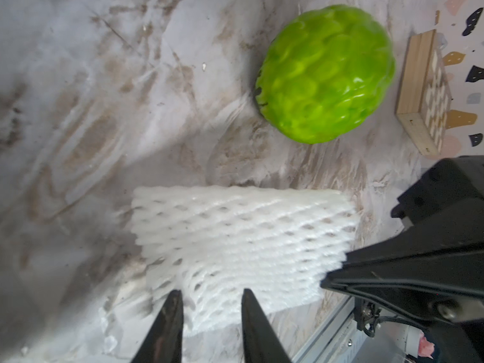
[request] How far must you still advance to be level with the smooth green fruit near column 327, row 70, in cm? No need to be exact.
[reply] 6
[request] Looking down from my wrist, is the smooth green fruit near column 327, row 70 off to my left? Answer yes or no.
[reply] No.
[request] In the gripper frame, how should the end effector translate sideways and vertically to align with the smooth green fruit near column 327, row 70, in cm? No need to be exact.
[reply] right by 6, up by 8
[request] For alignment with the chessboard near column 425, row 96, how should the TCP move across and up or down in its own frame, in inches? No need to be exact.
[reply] right by 12, up by 2
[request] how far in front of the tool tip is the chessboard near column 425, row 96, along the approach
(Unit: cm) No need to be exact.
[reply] 28
